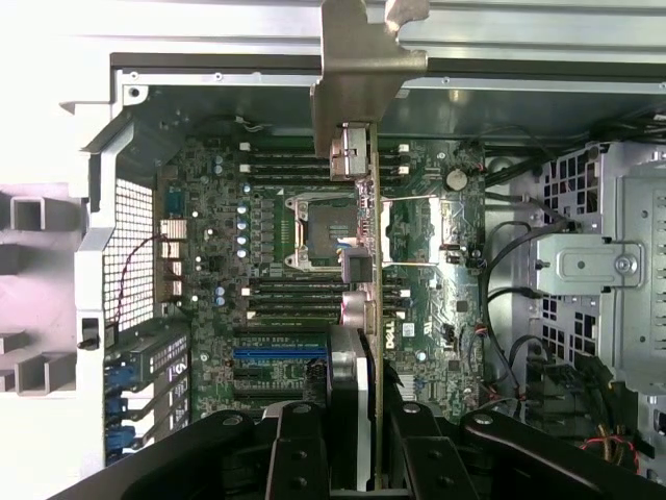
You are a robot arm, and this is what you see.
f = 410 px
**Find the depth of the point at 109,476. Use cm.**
Approximately 7.7 cm

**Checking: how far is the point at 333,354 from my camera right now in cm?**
Approximately 12.5 cm

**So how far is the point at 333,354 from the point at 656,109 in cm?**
Approximately 31.4 cm

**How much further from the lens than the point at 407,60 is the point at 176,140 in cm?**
Approximately 23.2 cm

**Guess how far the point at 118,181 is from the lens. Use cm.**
Approximately 28.6 cm

